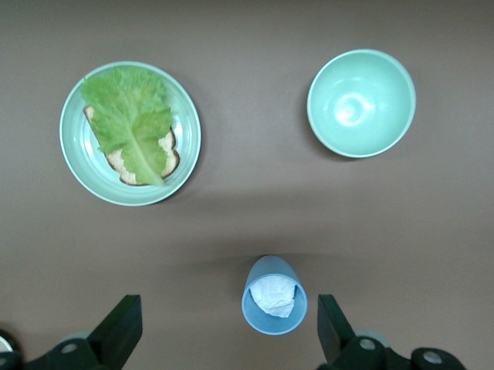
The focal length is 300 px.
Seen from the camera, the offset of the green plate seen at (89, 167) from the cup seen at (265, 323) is 256mm to the left, 205mm up and 55mm forward.
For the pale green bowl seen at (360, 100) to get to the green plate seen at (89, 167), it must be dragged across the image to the left.
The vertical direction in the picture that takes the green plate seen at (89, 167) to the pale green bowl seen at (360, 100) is up.
